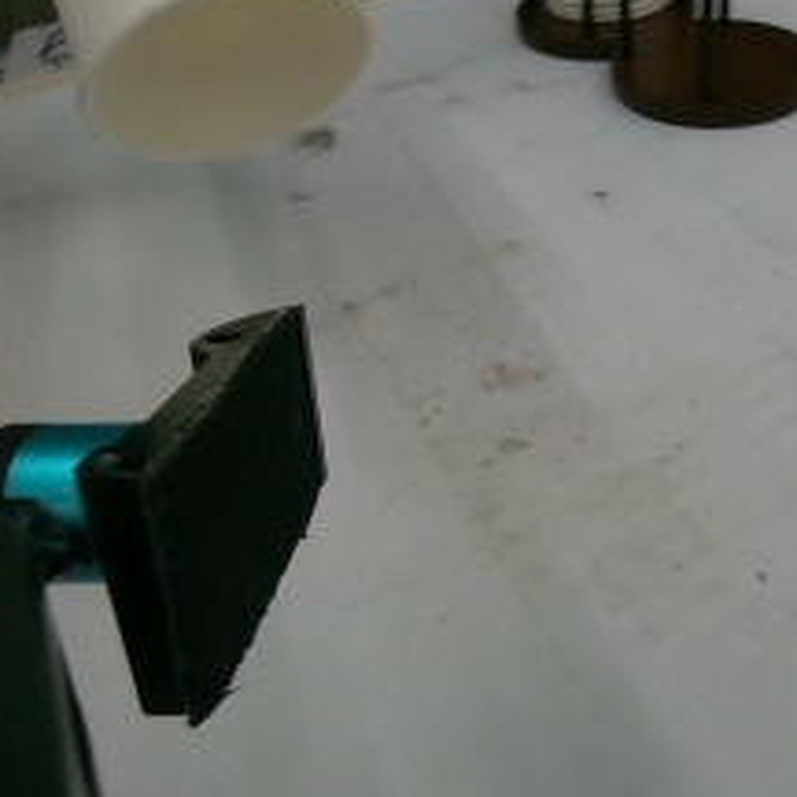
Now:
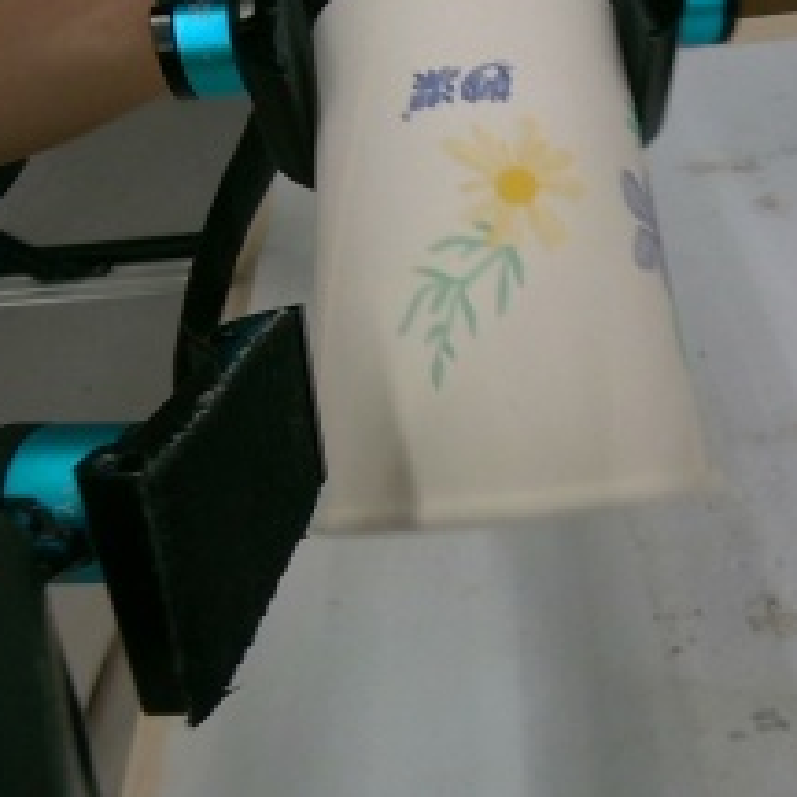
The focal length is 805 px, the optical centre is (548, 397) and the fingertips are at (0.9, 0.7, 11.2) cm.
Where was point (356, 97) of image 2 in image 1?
out of view
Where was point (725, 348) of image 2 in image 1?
[433, 209]
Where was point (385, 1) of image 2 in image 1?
out of view
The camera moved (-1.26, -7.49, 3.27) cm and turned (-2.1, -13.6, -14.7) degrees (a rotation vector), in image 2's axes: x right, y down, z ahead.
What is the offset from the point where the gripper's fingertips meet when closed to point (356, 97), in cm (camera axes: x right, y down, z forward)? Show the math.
Same point in image 1: out of view, so can't triangulate
Estimated depth ~ 13.9 cm
Right of the camera = (x - centre x) * depth / focal length = (356 - 548) * 13.9 / 805 = -3.3 cm
Down from the camera = (y - centre y) * depth / focal length = (97 - 397) * 13.9 / 805 = -5.2 cm
From the fingertips = (right, down, depth) - fingertips = (-3.3, -5.2, 13.9) - (0.9, 0.7, 11.2) = (-4.2, -5.9, 2.7) cm
Between the fingers? no
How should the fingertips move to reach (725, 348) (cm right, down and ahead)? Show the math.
Same point in image 1: (433, 209)
Lens distortion: small
With the camera's turn undone = (433, 209) rotated by (2.1, 13.6, 14.7) degrees = (679, 179)
Shift in y = 179 - 348 = -169 px
Pixels from centre = 179 - 397 = -218 px
Depth = (focal length * move down - pixels from centre * move ahead) / shift = (805 * (-7.49) - (-218) * 3.27) / (-169) = (-6029.45 - (-712.86)) / (-169) = -5316.59 / (-169) = 31.5 cm
Right of the camera = (x - centre x) * depth / focal length = (725 - 548) * 31.5 / 805 = 6.9 cm
Down from the camera = (y - centre y) * depth / focal length = (348 - 397) * 31.5 / 805 = -1.9 cm
From the fingertips = (right, down, depth) - fingertips = (6.9, -1.9, 31.5) - (0.9, 0.7, 11.2) = (6.0, -2.6, 20.3) cm
Between the fingers? no
